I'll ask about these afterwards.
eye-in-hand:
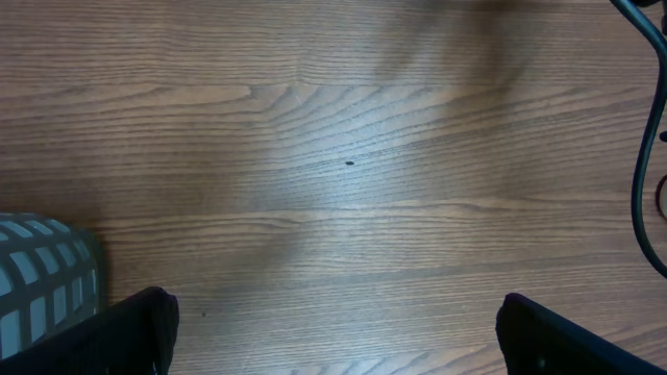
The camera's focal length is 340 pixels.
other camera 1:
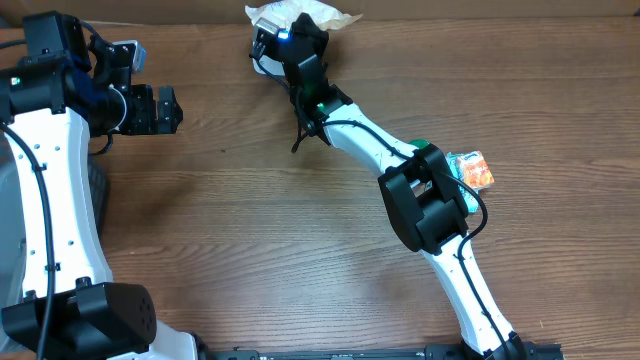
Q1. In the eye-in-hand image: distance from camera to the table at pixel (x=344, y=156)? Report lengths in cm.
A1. 34.3 cm

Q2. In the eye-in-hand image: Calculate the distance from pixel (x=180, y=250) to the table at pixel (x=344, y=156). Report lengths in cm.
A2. 18.2 cm

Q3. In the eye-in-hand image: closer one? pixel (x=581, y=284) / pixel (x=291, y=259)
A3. pixel (x=291, y=259)

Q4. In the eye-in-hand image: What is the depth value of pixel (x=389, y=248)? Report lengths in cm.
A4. 35.3 cm

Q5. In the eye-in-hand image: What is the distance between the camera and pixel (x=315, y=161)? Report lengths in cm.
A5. 33.9 cm

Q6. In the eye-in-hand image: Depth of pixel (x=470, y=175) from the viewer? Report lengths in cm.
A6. 36.5 cm

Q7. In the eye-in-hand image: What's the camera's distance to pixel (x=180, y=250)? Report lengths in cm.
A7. 32.1 cm

